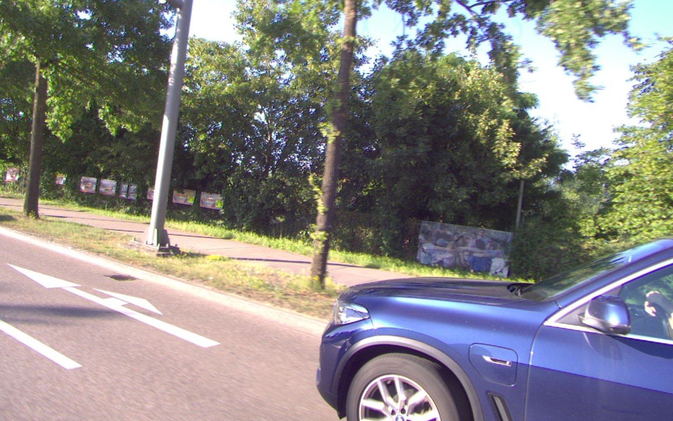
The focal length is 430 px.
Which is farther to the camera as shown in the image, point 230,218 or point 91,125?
point 91,125

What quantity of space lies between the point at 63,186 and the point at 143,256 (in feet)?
63.8

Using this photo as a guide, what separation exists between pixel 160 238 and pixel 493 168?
12.8m

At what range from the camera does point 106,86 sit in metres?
12.8

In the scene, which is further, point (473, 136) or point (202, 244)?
point (473, 136)

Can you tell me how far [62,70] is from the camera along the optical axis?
1333cm

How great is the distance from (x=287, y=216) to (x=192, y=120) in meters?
5.87

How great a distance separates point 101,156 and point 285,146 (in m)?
10.1

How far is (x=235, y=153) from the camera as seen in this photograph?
23689 mm

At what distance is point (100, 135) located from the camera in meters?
23.0

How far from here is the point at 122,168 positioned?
794 inches

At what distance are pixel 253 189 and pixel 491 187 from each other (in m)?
9.87

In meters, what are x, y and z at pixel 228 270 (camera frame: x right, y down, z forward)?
(-2.27, 1.20, 8.75)

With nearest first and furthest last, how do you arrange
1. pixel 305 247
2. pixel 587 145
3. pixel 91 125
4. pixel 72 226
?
pixel 72 226 → pixel 305 247 → pixel 587 145 → pixel 91 125

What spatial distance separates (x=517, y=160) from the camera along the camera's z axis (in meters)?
16.2

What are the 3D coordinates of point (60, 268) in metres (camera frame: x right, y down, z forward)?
(-5.04, 1.02, 7.47)

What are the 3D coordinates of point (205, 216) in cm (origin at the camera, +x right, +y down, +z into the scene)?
(-698, 33, 2237)

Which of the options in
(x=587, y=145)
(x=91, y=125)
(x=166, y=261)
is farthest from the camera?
(x=91, y=125)

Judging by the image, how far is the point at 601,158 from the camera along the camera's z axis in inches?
748

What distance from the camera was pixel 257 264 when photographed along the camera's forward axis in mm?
9642

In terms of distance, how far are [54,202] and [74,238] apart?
15205 mm

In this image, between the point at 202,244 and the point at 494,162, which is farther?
the point at 494,162

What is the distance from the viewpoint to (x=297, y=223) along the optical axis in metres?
19.4
